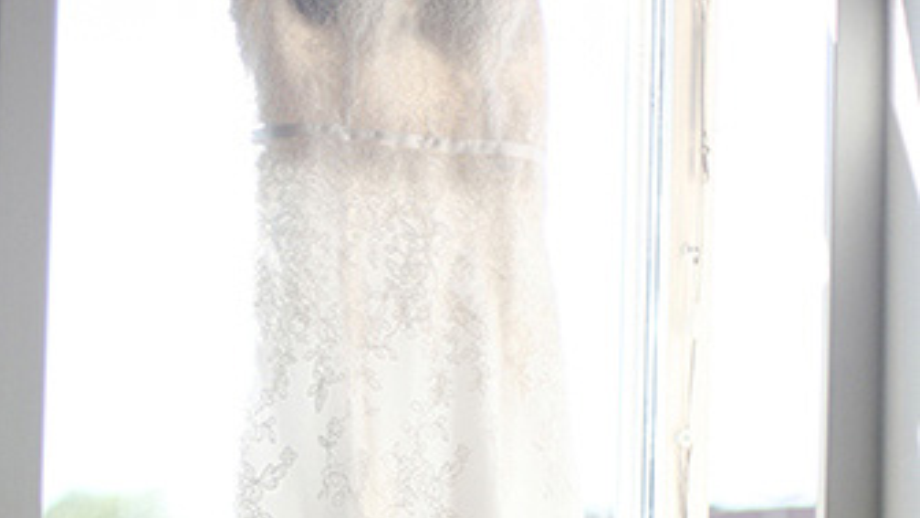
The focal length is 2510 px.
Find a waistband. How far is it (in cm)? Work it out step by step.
Position in the image: (395, 141)
Opposite edges: (256, 130), (546, 154)
Span in the image = sqrt((546 - 256)**2 + (154 - 130)**2) = 291 px
True span ~ 29.1 cm
Distance = focal length * true span / span in the image = 2510 * 29.1 / 291 = 251.0 cm
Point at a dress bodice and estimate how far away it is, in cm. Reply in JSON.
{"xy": [392, 12], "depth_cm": 255.0}
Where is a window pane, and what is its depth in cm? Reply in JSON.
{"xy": [198, 231], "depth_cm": 268.2}
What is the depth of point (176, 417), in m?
2.679
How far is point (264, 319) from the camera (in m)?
2.487
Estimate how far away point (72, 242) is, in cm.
264.7
